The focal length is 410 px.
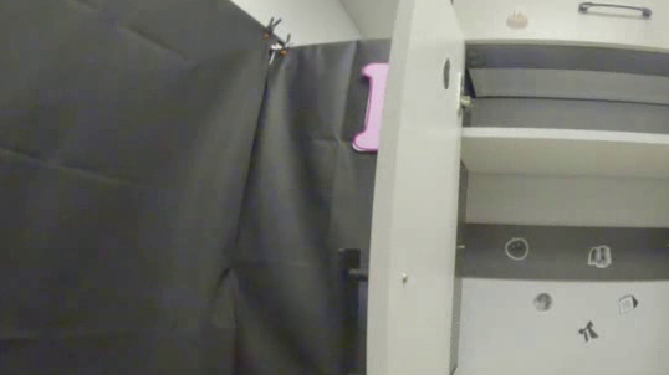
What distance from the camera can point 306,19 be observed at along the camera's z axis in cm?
183.1

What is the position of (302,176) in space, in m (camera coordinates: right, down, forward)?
(-0.088, -0.033, 1.083)

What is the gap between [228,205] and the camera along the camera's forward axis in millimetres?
1074

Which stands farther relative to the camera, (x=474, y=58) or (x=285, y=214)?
(x=285, y=214)

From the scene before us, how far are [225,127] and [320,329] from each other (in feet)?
2.168

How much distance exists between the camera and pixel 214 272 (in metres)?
0.999

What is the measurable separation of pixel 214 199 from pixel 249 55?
0.513 meters

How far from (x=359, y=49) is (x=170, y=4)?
23.71 inches

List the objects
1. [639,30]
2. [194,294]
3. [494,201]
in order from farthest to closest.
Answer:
[194,294]
[494,201]
[639,30]

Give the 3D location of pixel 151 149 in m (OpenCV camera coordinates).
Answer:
(-0.448, -0.103, 0.880)

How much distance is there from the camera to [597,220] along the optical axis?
54.5cm

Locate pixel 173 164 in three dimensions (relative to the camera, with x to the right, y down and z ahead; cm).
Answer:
(-40.7, -6.6, 93.3)

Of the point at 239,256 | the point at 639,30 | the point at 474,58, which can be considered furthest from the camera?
the point at 239,256

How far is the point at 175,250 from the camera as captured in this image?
35.78 inches

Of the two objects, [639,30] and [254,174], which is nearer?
[639,30]

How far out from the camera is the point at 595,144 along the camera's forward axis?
405mm

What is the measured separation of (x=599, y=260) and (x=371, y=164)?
0.633 metres

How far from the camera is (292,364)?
37.76 inches

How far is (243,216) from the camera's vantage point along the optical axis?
1.105m

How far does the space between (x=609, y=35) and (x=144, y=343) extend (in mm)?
1073

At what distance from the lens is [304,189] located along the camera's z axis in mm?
1071

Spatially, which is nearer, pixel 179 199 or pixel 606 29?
pixel 606 29

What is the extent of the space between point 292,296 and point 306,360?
0.197 metres
